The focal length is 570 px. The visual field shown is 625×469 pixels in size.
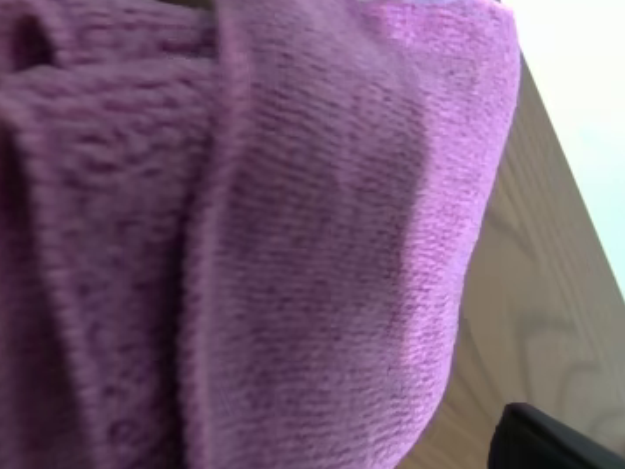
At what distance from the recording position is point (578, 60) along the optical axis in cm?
31.0

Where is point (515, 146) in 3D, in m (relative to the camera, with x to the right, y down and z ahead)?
(0.096, -0.043, 0.291)

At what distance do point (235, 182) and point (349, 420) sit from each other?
0.188 feet

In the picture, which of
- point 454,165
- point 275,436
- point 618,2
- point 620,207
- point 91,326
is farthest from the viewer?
point 620,207

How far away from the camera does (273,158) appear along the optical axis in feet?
0.292

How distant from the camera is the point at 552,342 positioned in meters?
0.368

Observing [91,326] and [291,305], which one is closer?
[91,326]

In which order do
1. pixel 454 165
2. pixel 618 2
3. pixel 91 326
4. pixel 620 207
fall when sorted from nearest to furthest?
pixel 91 326 → pixel 454 165 → pixel 618 2 → pixel 620 207

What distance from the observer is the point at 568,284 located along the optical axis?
381 millimetres

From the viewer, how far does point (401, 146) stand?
0.118 m

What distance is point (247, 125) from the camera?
0.085 metres

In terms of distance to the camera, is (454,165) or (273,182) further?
(454,165)

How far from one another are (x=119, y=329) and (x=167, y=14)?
5.1cm

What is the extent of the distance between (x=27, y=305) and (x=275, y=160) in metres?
0.043

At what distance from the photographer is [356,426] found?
0.384 feet

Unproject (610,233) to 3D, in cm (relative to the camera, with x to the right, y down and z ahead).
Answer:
(21.2, -0.1, 44.7)

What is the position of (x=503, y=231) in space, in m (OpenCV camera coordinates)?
(0.090, -0.001, 0.290)

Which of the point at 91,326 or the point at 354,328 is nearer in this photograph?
the point at 91,326

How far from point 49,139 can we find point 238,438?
2.13 inches

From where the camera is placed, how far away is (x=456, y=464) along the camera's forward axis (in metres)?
0.275

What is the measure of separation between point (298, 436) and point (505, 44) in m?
0.118

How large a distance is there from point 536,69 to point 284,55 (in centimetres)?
26.3

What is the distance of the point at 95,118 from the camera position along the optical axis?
69mm
